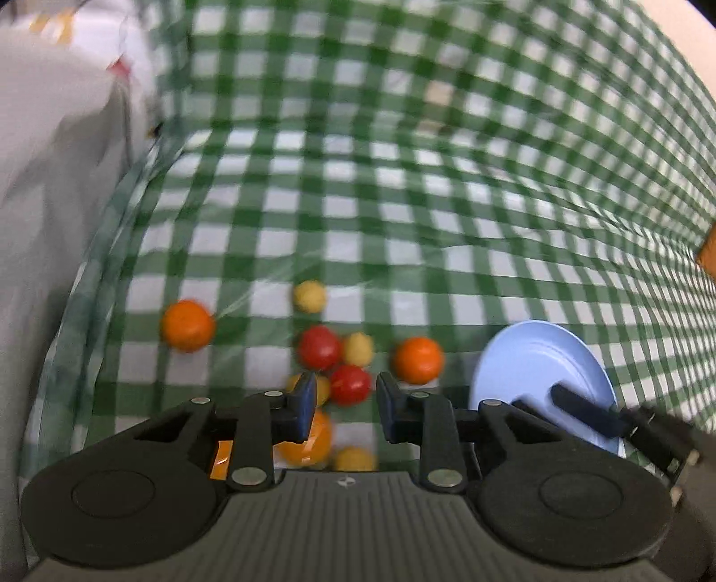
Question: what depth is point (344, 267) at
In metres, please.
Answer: roughly 0.294m

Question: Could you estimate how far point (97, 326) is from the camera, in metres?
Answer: roughly 0.201m

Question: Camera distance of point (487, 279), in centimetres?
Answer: roughly 32.7cm

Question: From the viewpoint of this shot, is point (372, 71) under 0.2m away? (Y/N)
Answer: N

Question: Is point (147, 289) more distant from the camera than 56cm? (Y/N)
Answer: N

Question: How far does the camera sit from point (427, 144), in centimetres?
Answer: roughly 42.3cm

